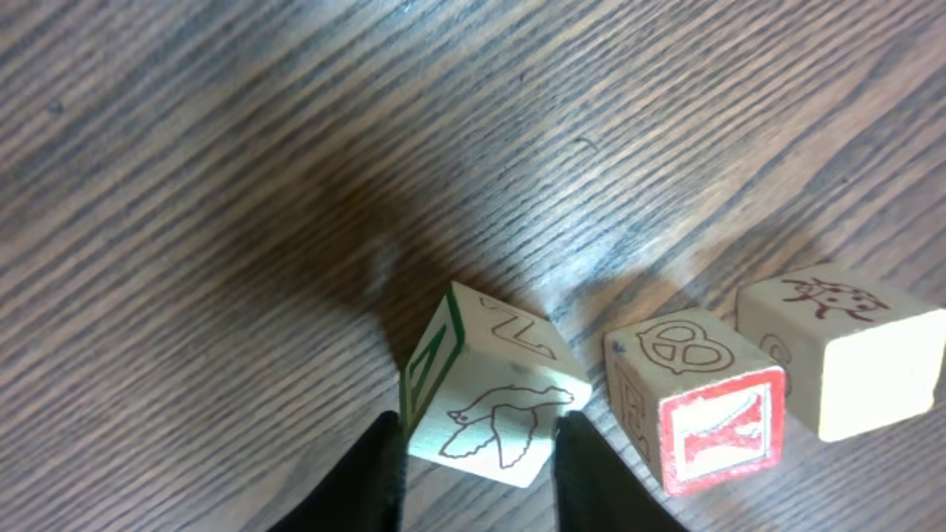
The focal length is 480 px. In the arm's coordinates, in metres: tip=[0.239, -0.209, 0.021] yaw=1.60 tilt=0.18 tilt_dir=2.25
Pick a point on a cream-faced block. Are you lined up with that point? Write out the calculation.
Cream-faced block: at (494, 379)
Going straight down, the gripper lands at: (470, 435)
Error right in the picture ≈ 0.005 m
Error up in the picture ≈ 0.013 m
Picture right, in the arm's axes = (cos(yaw), sin(yaw)) = (cos(1.60), sin(1.60)) = (-0.029, 1.000)
Picture up, in the arm's axes = (-sin(yaw), cos(yaw)) = (-1.000, -0.029)
Move = error right * picture right + error up * picture up = 0.005 * (-0.029, 1.000) + 0.013 * (-1.000, -0.029) = (-0.013, 0.005) m
New position = tip + move = (0.239, -0.209) + (-0.013, 0.005) = (0.226, -0.204) m
Length of the move = sqrt((-0.013)^2 + 0.005^2) = 0.014 m
Lined up (within 0.02 m)? 0.014 < 0.02, so yes
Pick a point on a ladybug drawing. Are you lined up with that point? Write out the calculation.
Ladybug drawing: at (835, 296)
Going straight down, the gripper lands at: (470, 435)
Error right in the picture ≈ 0.093 m
Error up in the picture ≈ 0.019 m
Picture right, in the arm's axes = (cos(yaw), sin(yaw)) = (cos(1.60), sin(1.60)) = (-0.029, 1.000)
Picture up, in the arm's axes = (-sin(yaw), cos(yaw)) = (-1.000, -0.029)
Move = error right * picture right + error up * picture up = 0.093 * (-0.029, 1.000) + 0.019 * (-1.000, -0.029) = (-0.022, 0.092) m
New position = tip + move = (0.239, -0.209) + (-0.022, 0.092) = (0.217, -0.117) m
Length of the move = sqrt((-0.022)^2 + 0.092^2) = 0.095 m
Lined up (within 0.02 m)? 0.095 >= 0.02, so no
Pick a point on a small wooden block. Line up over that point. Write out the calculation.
Small wooden block: at (695, 382)
Going straight down, the gripper lands at: (470, 435)
Error right in the picture ≈ 0.050 m
Error up in the picture ≈ 0.006 m
Picture right, in the arm's axes = (cos(yaw), sin(yaw)) = (cos(1.60), sin(1.60)) = (-0.029, 1.000)
Picture up, in the arm's axes = (-sin(yaw), cos(yaw)) = (-1.000, -0.029)
Move = error right * picture right + error up * picture up = 0.050 * (-0.029, 1.000) + 0.006 * (-1.000, -0.029) = (-0.007, 0.050) m
New position = tip + move = (0.239, -0.209) + (-0.007, 0.050) = (0.232, -0.159) m
Length of the move = sqrt((-0.007)^2 + 0.050^2) = 0.050 m
Lined up already (within 0.02 m)? 0.050 >= 0.02, so no
